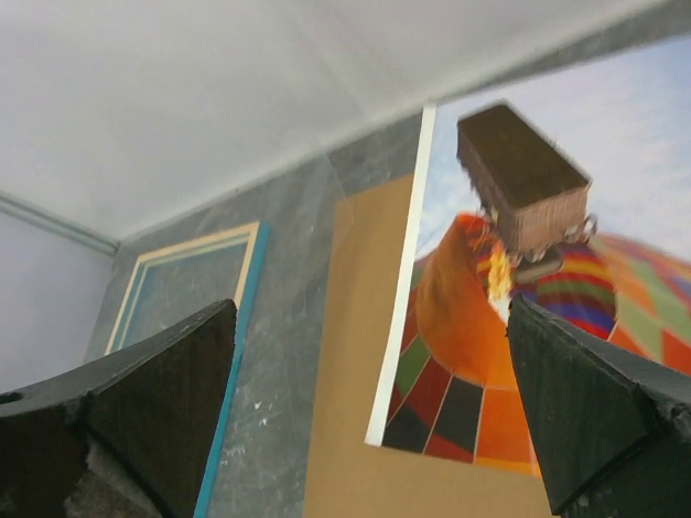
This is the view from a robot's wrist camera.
**How far does the TCP still need to travel forward to reach the level of the brown backing board at (376, 482)?**
About 31 millimetres

**Find the left/right offset of the brown backing board at (376, 482) relative to the tips of the gripper.**
2 millimetres right

